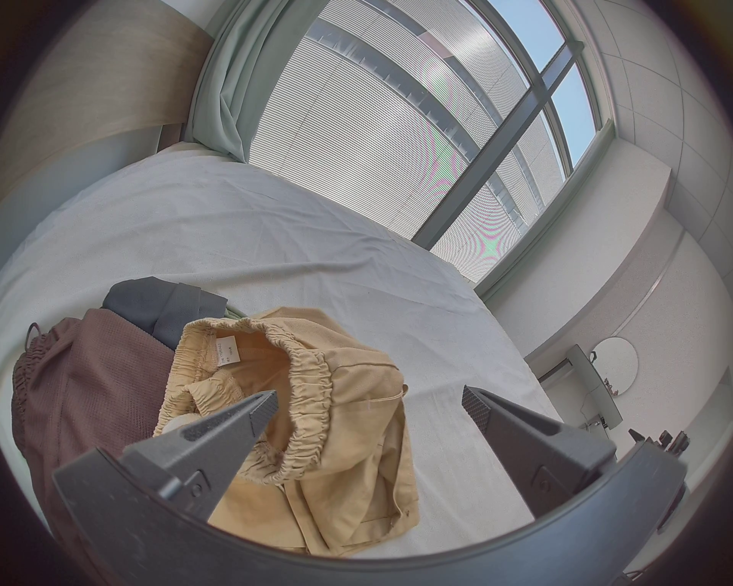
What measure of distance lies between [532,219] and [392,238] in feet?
5.427

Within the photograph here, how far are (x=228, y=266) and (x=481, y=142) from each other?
1.604 metres

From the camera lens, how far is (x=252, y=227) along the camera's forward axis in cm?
40.9

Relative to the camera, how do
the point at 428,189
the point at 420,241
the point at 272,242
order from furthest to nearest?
the point at 420,241 → the point at 428,189 → the point at 272,242

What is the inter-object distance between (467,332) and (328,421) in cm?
73.4

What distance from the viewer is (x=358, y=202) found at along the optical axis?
112.7 centimetres

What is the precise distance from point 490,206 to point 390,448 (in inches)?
68.14

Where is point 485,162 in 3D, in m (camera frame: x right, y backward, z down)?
(0.821, -1.074, -0.903)

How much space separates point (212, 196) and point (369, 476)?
2.098 feet

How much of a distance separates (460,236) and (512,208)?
58.5cm

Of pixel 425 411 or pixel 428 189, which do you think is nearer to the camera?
pixel 425 411

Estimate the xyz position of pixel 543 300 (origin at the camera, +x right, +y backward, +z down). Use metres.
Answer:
(1.712, -1.502, 0.065)

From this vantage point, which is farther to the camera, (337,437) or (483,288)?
(483,288)

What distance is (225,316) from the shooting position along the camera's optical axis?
0.712 ft

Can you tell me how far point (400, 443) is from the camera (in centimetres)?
18.1

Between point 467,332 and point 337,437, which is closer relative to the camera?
point 337,437

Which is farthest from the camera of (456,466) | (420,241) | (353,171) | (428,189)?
(420,241)

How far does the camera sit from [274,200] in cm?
59.3

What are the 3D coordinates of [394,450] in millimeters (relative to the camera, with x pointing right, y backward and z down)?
(30, -175, 167)

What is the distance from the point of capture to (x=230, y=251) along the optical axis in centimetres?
31.9

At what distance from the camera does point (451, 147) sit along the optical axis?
1014 millimetres

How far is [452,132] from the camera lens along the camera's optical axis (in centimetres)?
95.1

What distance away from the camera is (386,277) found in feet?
2.069
